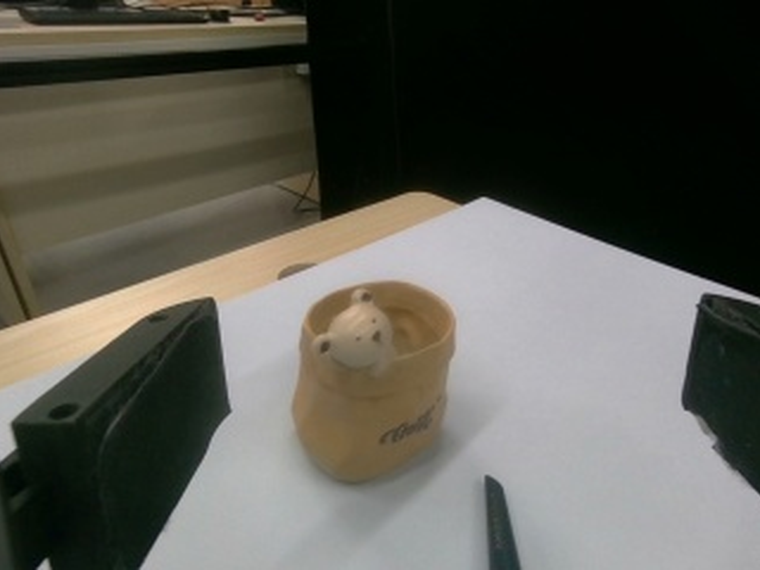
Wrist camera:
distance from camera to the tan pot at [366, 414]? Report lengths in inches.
9.2in
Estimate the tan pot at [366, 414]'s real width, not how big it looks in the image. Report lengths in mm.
71mm
